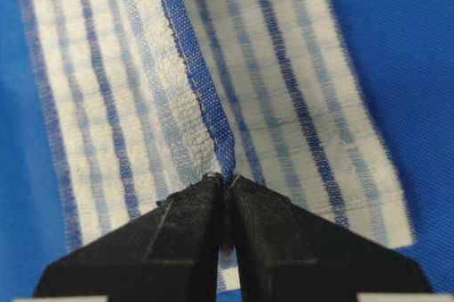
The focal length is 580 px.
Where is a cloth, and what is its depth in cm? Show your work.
Pixel: (136, 108)
Opposite edges: (41, 97), (360, 95)
Size in the image = sqrt((360 - 41)^2 + (97 - 95)^2) = 319 px
Actual size: about 13.9 cm
Distance = focal length * actual size / size in the image = 580 * 13.9 / 319 = 25.3 cm
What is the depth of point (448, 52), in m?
0.24
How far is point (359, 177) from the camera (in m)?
0.23
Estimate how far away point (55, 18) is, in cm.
26.5
